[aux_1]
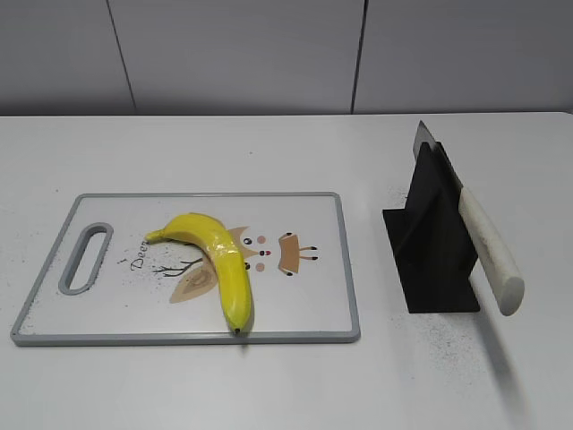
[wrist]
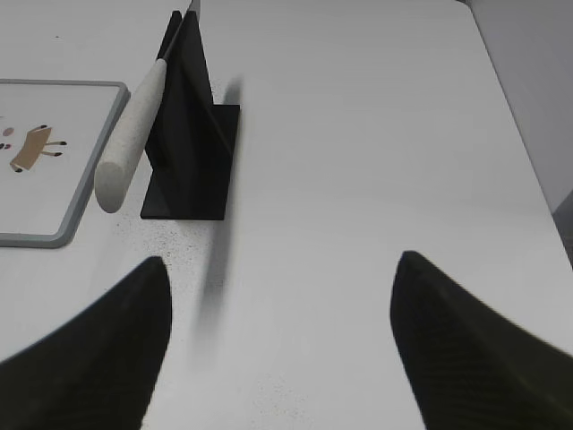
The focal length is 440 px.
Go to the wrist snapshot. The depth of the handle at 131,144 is 27.1 centimeters.
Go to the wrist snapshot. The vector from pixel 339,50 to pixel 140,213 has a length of 31.9 centimeters.
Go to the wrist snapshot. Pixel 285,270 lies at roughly 37.6 centimeters from the camera.
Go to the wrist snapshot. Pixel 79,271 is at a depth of 37.9 centimeters.
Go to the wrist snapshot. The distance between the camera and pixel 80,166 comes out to 44.0 centimeters.
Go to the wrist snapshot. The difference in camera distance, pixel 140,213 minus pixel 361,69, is -11.9 centimeters.
